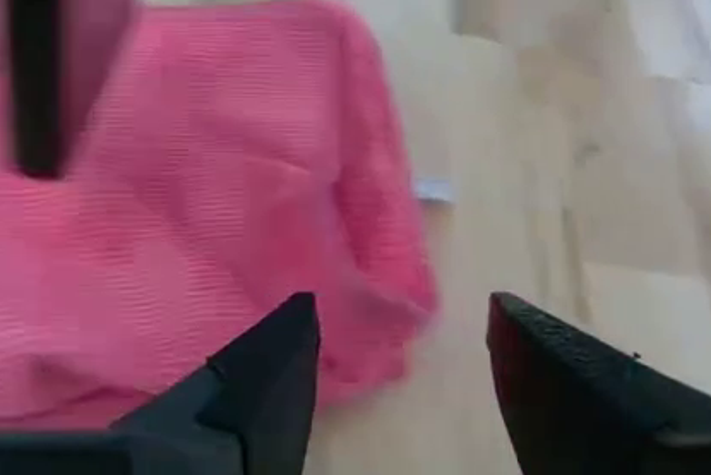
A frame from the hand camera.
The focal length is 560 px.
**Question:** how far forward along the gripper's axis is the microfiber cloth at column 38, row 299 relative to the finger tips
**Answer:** Around 3.0 cm

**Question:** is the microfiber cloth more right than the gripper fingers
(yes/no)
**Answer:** No

